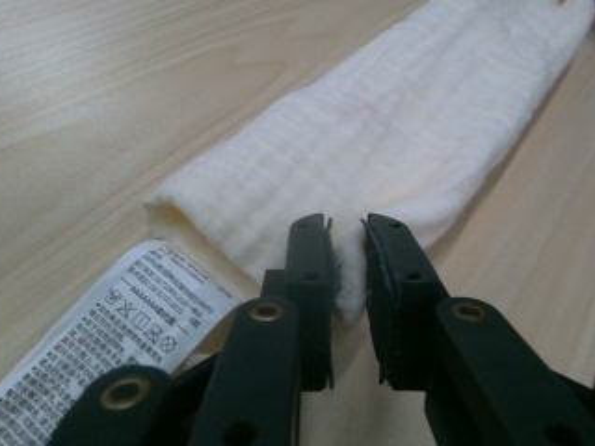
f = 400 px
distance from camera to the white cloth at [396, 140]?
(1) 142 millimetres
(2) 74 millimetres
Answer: (1) 142 millimetres
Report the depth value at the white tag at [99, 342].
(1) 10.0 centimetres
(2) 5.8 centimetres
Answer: (1) 10.0 centimetres
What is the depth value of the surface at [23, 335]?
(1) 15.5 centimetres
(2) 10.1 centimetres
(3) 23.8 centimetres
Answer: (2) 10.1 centimetres
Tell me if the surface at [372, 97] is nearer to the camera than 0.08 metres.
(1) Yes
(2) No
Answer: (2) No
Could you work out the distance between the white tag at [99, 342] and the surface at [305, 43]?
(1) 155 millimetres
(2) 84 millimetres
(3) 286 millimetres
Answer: (1) 155 millimetres
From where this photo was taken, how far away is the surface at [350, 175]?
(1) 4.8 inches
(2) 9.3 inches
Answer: (1) 4.8 inches
